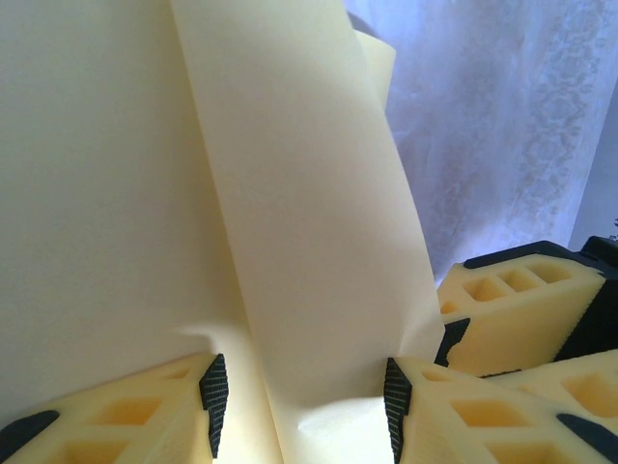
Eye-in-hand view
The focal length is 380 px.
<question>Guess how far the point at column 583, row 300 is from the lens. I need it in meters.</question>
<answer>About 0.11 m.</answer>
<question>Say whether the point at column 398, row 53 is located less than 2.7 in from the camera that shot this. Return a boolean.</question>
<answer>False</answer>
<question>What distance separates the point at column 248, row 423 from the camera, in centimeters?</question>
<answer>About 11 cm.</answer>
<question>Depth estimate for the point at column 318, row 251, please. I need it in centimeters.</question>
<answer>About 9 cm.</answer>
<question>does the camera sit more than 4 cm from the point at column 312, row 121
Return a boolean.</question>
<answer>True</answer>
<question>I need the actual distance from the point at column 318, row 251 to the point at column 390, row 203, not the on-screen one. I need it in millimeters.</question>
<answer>About 22 mm.</answer>
